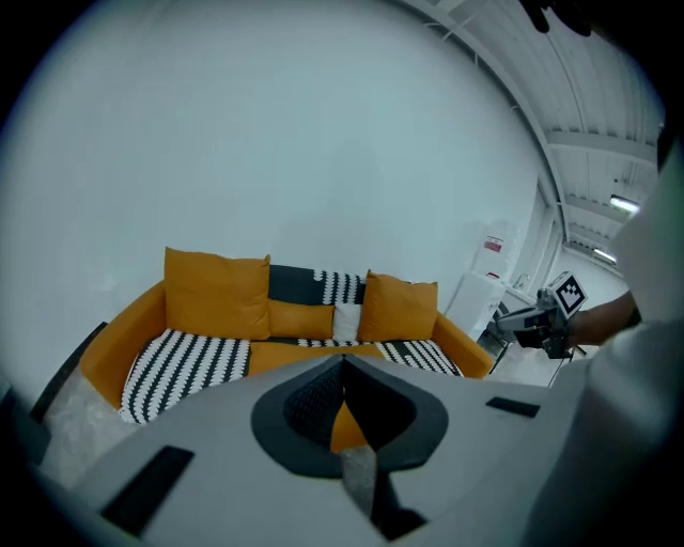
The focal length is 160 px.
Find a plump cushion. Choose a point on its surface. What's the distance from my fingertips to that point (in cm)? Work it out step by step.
Where the fingertips would meet: pixel (351, 348), depth ≈ 11.0 cm
Plump cushion: pixel (291, 319), depth ≈ 72.7 cm
Ahead = object depth - fingertip depth = 72.7 - 11.0 = 61.7 cm
Right of the fingertips ≈ -24.0 cm
Down from the fingertips ≈ 16.3 cm
Total distance = √(ahead² + right² + down²) = √(61.7² + (-24.0)² + 16.3²) = 68.2 cm
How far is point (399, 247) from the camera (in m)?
0.94
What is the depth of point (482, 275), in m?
1.06
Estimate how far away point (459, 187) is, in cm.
89.1
